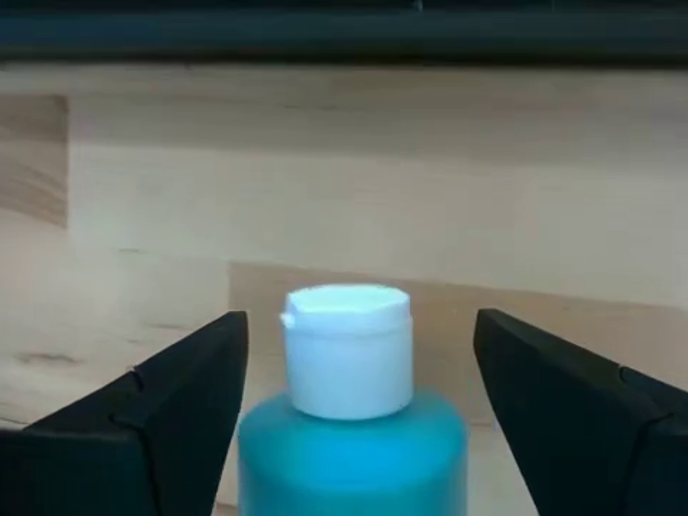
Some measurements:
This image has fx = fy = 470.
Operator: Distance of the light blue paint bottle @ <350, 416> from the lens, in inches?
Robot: Around 3.7 in.
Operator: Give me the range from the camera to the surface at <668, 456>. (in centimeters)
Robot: 5.8 cm, roughly.
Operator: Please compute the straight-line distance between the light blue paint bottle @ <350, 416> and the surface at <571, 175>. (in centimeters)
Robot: Around 7.4 cm, point to point.
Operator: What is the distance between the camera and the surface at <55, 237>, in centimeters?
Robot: Roughly 13.9 cm.
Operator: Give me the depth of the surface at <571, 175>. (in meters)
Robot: Depth: 0.109 m.
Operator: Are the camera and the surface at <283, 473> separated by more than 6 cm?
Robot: yes
